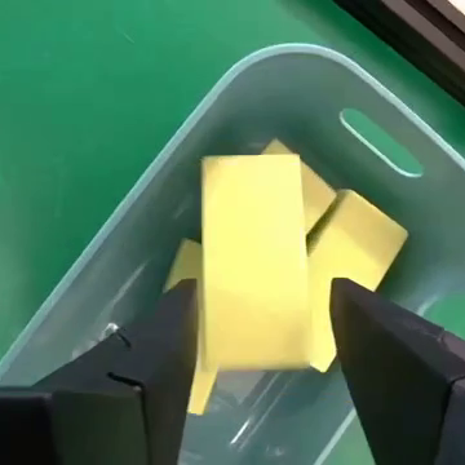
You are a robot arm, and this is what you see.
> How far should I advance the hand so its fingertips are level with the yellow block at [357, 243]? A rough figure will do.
4cm
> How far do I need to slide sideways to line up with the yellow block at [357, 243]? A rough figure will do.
3cm right
